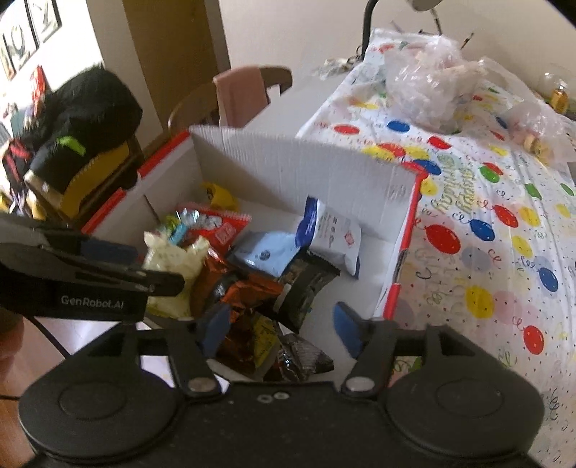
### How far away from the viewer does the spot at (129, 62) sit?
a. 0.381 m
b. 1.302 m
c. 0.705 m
b

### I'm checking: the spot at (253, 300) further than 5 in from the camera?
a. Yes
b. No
a

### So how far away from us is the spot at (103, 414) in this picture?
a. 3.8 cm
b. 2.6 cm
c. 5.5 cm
a

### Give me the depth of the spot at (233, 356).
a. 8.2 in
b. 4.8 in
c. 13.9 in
a

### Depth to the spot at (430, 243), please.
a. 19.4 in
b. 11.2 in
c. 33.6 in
b

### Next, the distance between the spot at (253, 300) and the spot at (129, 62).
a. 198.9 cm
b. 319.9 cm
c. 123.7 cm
a

